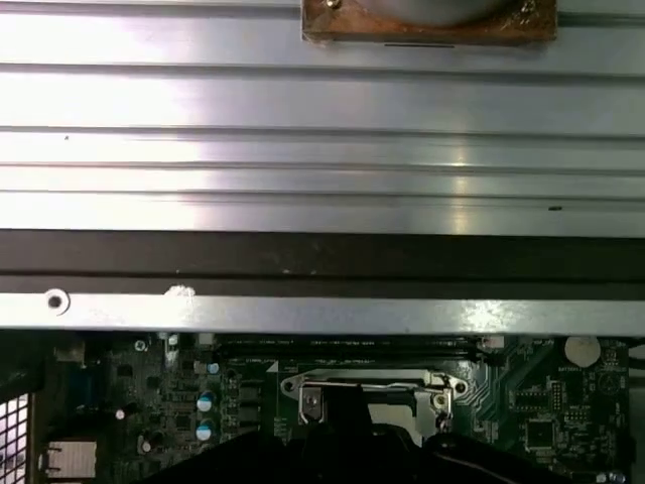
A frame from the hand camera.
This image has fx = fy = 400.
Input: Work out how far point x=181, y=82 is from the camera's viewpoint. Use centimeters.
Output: about 24.8 centimeters
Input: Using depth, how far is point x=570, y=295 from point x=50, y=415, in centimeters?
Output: about 22.7 centimeters
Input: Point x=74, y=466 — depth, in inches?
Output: about 7.4 inches
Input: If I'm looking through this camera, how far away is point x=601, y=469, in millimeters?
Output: about 219 millimeters
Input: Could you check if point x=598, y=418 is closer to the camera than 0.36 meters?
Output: yes
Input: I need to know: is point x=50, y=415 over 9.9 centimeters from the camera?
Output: yes
